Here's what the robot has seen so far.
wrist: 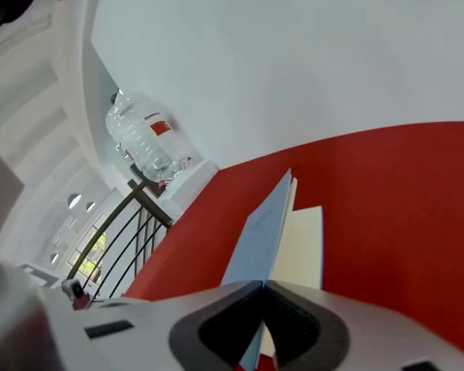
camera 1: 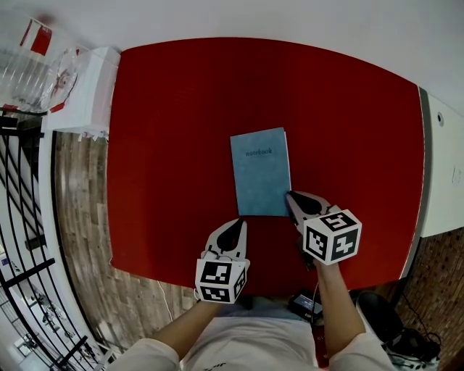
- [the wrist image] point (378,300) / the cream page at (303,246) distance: 11 cm
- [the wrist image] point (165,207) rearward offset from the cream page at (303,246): 58 cm
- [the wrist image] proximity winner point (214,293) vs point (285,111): point (214,293)
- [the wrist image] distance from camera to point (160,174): 70 cm
